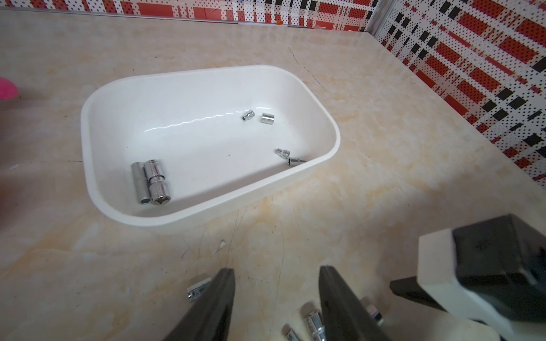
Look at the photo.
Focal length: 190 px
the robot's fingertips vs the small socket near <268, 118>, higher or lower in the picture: lower
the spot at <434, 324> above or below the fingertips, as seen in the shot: below
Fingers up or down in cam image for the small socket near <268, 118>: up
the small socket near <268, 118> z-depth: 12in
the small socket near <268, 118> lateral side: left
